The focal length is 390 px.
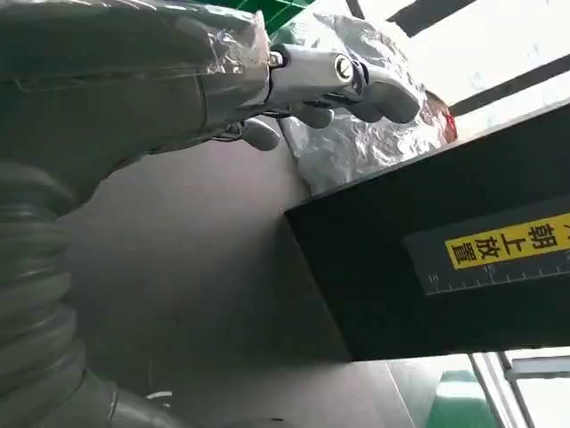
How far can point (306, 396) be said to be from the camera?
26.2cm

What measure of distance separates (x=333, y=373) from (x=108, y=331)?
168 millimetres

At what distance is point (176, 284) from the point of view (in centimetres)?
22.2

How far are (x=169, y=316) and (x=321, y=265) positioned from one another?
0.408ft

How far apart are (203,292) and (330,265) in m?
0.102

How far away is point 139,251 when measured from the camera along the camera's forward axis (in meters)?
0.213

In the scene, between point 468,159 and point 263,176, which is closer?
point 468,159

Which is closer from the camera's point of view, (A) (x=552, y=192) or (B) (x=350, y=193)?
(A) (x=552, y=192)

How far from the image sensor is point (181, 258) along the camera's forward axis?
22.9 cm

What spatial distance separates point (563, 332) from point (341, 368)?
0.509 ft

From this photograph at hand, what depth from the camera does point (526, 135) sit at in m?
0.193

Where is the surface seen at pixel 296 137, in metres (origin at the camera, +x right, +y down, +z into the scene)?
(0.010, -0.067, 0.342)

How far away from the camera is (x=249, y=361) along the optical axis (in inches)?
9.38

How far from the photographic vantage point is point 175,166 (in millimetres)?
248

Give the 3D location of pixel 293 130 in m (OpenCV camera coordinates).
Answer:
(0.008, -0.074, 0.344)

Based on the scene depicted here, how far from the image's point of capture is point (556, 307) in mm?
209

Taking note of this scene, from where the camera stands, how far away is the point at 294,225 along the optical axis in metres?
0.302

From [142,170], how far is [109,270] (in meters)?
0.062

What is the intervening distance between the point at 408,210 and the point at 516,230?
6.4cm

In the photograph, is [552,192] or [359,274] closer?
[552,192]

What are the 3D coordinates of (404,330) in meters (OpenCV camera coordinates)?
(0.087, 0.084, 0.272)
